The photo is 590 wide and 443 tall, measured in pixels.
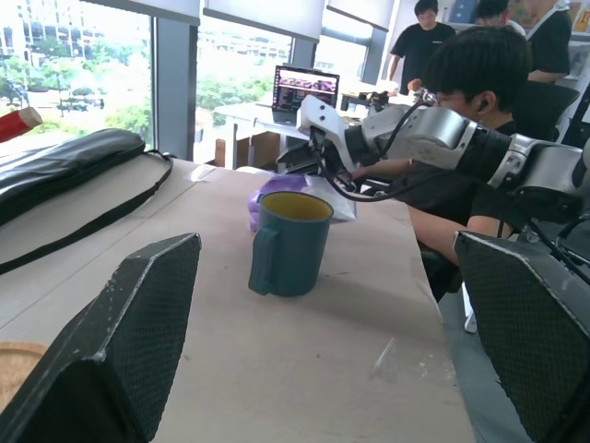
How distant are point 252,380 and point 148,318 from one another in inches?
9.36

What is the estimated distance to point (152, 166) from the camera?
669mm

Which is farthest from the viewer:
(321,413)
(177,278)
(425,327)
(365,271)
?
(365,271)

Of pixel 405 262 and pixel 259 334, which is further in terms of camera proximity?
pixel 405 262

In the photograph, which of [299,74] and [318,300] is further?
[299,74]

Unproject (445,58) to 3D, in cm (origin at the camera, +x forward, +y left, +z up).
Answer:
(82.8, -34.5, 37.7)

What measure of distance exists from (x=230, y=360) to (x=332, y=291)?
14.9cm

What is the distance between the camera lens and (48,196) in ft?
1.630

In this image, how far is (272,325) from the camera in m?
0.343

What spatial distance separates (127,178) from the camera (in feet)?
1.985

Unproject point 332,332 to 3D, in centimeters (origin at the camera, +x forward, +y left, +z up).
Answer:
(34.5, -3.5, -10.4)

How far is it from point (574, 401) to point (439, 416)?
25.2 centimetres

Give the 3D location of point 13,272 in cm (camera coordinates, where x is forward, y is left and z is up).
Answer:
(36.2, 28.4, -5.0)

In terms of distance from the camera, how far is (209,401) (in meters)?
0.261

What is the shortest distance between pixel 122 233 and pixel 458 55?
2.583 feet

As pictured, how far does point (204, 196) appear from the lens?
599 mm

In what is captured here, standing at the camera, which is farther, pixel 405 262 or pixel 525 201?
pixel 405 262

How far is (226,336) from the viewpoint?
323 mm

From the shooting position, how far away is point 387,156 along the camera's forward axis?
0.436 metres

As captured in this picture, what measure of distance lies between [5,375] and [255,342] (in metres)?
0.180

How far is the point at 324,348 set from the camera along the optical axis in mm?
326

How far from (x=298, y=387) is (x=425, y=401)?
0.102 m

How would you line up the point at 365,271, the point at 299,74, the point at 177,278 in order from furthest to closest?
the point at 299,74, the point at 365,271, the point at 177,278
